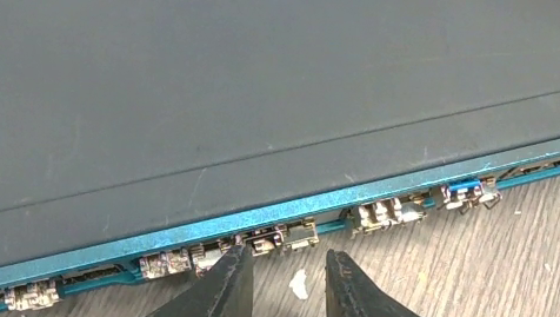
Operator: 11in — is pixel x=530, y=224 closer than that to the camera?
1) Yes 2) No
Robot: 1
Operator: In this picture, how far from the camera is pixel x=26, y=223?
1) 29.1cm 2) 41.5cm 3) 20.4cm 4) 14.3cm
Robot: 4
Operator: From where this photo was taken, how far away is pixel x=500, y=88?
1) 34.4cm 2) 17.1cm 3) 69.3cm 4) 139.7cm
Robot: 2
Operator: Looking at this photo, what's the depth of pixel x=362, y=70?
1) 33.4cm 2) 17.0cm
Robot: 2
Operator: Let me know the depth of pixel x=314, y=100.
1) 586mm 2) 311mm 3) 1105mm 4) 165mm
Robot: 4
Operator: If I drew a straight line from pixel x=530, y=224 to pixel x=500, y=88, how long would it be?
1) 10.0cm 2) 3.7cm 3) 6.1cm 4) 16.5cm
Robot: 3
